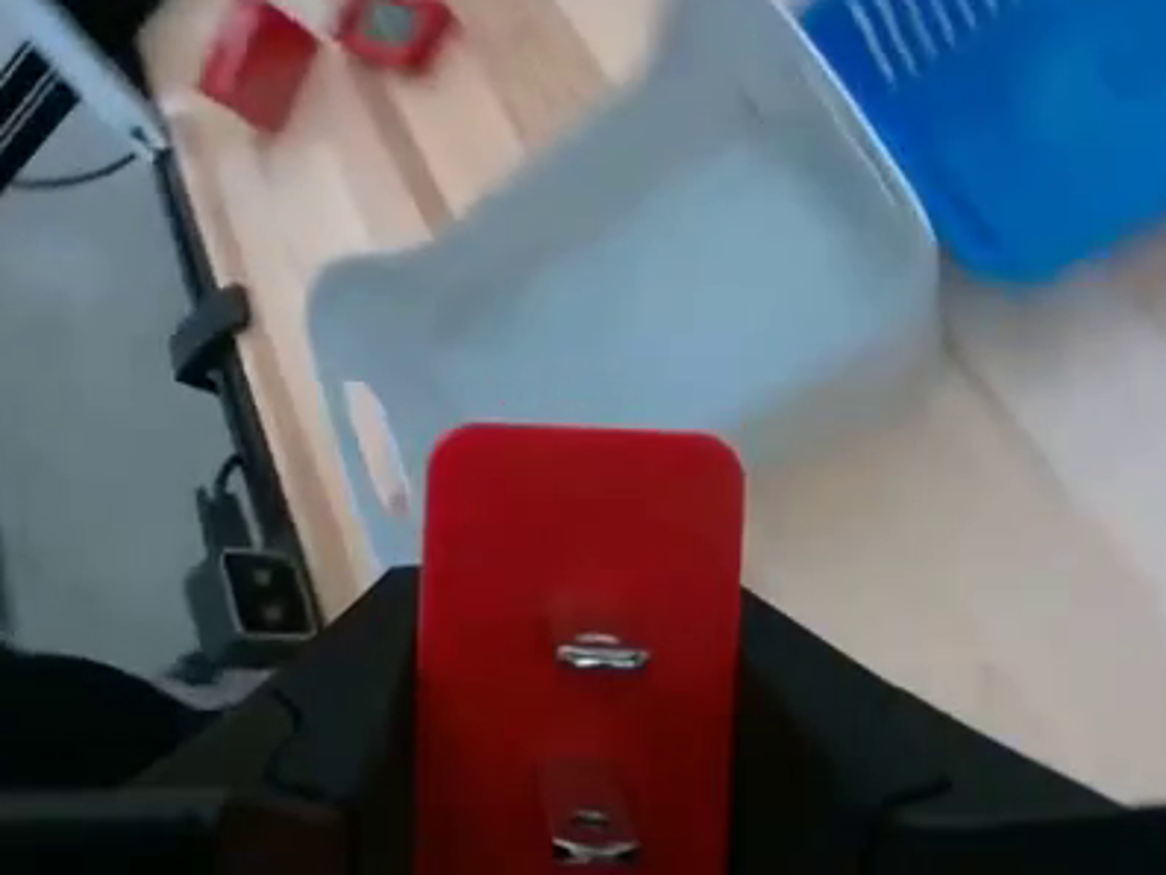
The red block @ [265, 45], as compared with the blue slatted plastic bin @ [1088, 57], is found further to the left in the image.
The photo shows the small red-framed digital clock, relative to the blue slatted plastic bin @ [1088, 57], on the left.
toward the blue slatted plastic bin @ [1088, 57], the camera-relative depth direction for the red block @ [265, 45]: closer
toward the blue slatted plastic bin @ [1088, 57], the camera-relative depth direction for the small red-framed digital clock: closer
